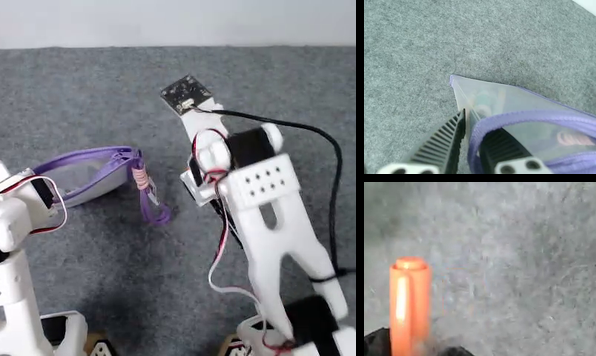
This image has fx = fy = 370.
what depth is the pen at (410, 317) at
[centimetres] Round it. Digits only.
11
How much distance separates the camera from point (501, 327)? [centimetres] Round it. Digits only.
26
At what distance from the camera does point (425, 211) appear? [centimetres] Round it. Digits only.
24
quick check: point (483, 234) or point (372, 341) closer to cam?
point (372, 341)
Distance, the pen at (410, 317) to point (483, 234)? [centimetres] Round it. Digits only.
15
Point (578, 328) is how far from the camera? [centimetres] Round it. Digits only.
27
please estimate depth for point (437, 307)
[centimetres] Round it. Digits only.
25
